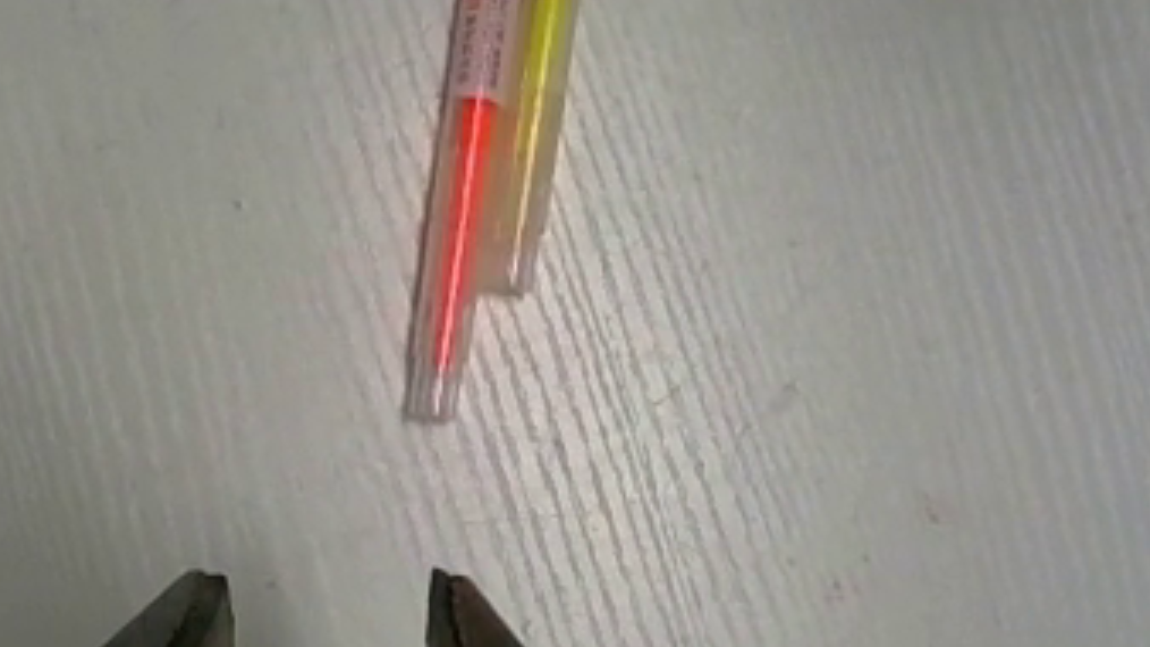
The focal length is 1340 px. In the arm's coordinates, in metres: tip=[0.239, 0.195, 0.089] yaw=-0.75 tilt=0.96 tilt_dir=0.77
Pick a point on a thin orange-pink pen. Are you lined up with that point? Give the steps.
Thin orange-pink pen: at (491, 32)
Going straight down, the gripper lands at: (311, 591)
Offset right in the picture ≈ 0.029 m
Offset up in the picture ≈ 0.094 m
Picture right, in the arm's axes = (cos(yaw), sin(yaw)) = (cos(-0.75), sin(-0.75)) = (0.732, -0.682)
Picture up, in the arm's axes = (-sin(yaw), cos(yaw)) = (0.682, 0.732)
Move = offset right × picture right + offset up × picture up = 0.029 × (0.732, -0.682) + 0.094 × (0.682, 0.732) = (0.085, 0.049) m
Goal = tip + move = (0.239, 0.195) + (0.085, 0.049) = (0.324, 0.244) m
Distance to move = √(0.085² + 0.049²) = 0.098 m
Lined up (within 0.02 m)? 0.098 ≥ 0.02, so no
